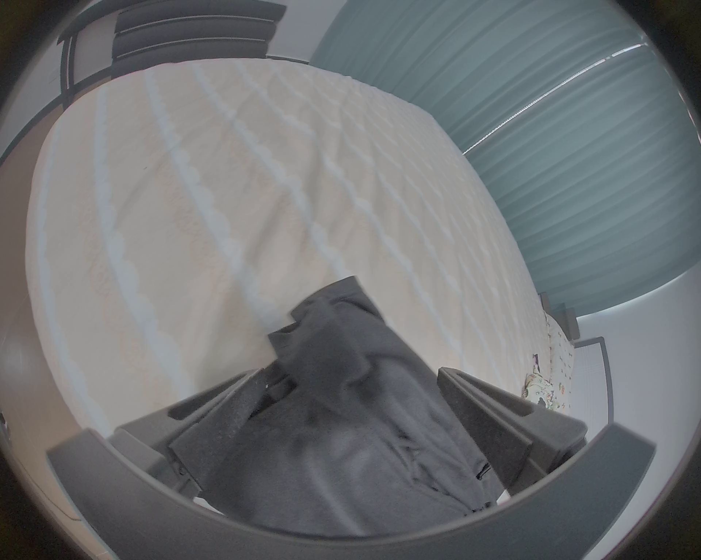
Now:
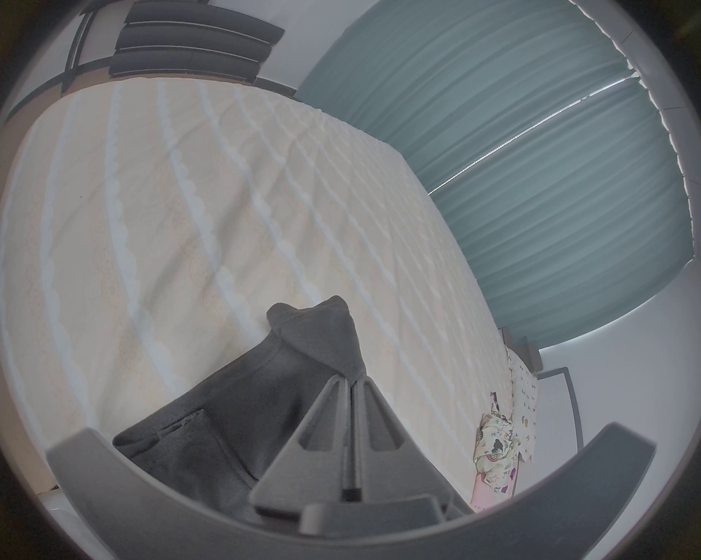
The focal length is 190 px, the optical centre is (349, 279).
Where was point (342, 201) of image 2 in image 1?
[396, 162]
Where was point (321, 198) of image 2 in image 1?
[379, 160]
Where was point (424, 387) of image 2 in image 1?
[483, 338]
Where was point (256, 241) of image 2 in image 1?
[338, 198]
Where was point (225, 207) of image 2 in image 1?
[304, 168]
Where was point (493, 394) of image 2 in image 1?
[535, 356]
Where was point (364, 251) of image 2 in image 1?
[423, 209]
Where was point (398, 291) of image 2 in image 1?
[456, 247]
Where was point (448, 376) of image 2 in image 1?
[500, 331]
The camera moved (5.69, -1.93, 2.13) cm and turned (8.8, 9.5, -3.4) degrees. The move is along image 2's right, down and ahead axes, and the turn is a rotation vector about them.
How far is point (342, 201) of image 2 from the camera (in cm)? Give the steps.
Match in image 1: (396, 162)
Lens distortion: too large to triangulate
Depth ≈ 33.2 cm
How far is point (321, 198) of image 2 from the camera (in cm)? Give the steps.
Match in image 1: (379, 160)
Lens distortion: too large to triangulate
Depth ≈ 29.2 cm
